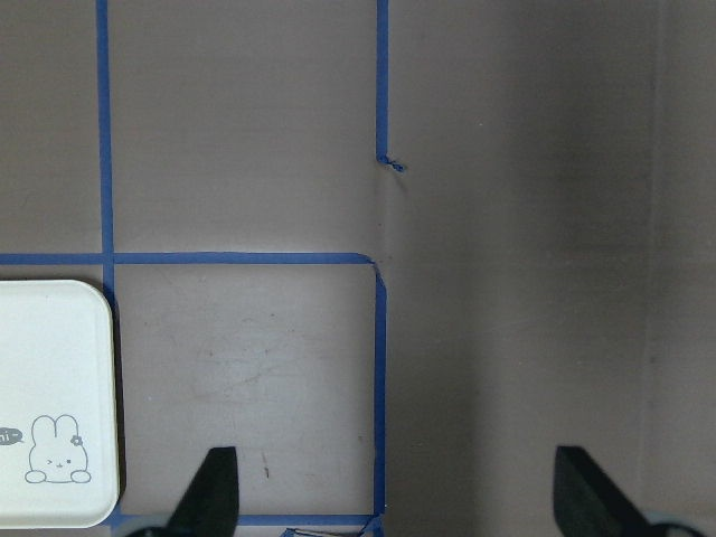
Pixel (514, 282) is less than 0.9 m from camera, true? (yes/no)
Yes.
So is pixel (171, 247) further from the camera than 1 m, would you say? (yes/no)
No.
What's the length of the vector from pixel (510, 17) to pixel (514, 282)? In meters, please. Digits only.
0.228
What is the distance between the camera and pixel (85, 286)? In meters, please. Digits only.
0.450
